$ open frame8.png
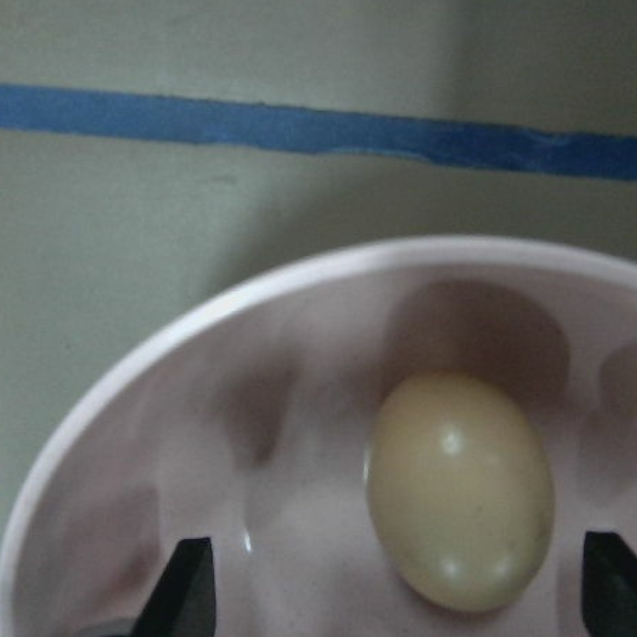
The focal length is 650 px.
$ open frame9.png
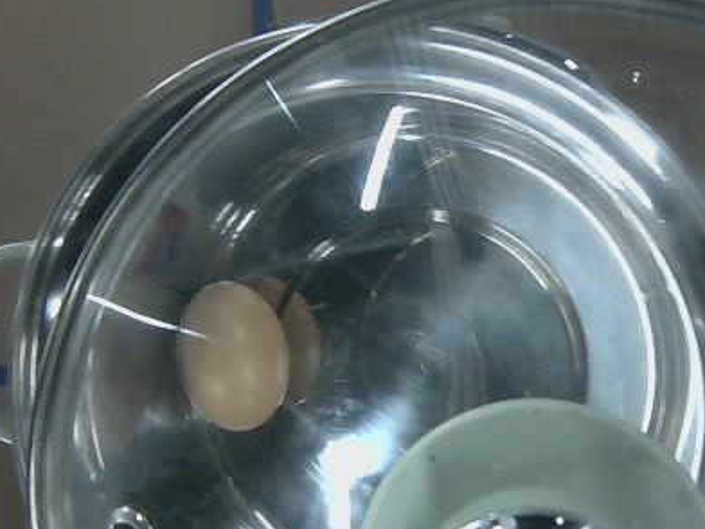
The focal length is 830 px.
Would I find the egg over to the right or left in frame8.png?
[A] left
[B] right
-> [B]
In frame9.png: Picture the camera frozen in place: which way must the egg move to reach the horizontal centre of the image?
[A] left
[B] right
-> [B]
